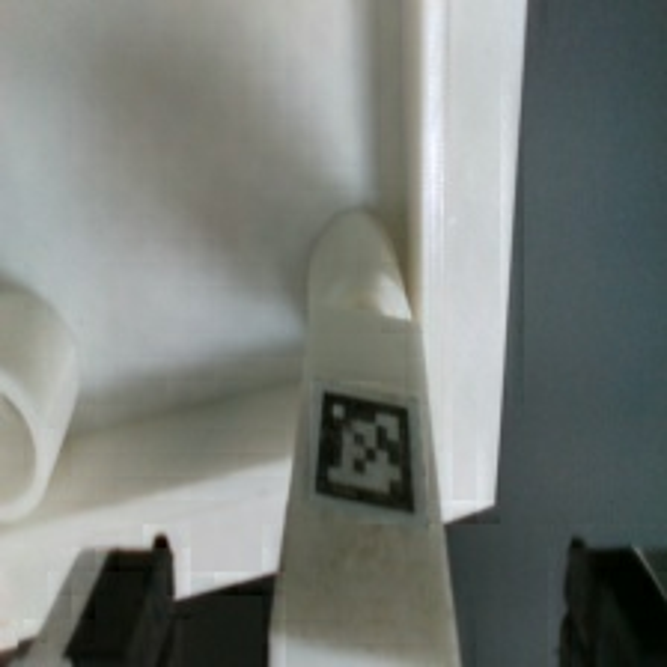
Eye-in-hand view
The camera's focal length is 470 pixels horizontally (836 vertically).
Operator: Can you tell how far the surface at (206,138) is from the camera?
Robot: 14.6 cm.
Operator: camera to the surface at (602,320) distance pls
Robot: 18.7 cm.
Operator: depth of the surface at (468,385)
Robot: 15.2 cm.
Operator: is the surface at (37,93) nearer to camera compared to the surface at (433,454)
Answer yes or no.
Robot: No.
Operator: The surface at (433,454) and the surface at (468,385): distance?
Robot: 5.5 cm.
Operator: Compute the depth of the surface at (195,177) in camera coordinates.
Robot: 14.9 cm.
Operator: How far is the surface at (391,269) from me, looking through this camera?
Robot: 14.4 cm.
